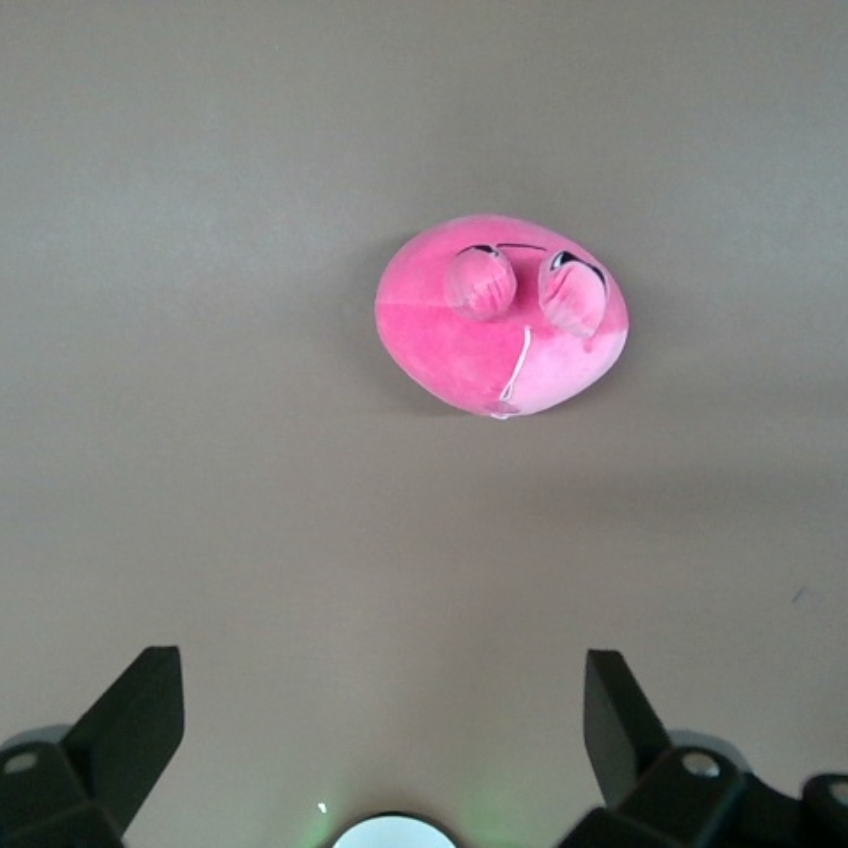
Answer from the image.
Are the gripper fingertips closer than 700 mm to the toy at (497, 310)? yes
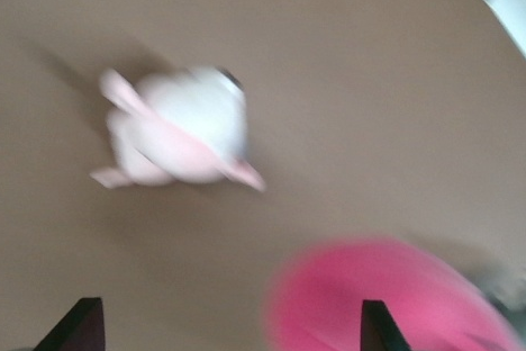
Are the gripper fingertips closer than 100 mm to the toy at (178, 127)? no
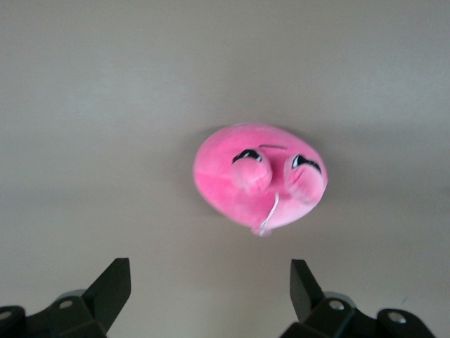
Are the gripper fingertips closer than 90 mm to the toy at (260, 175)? no
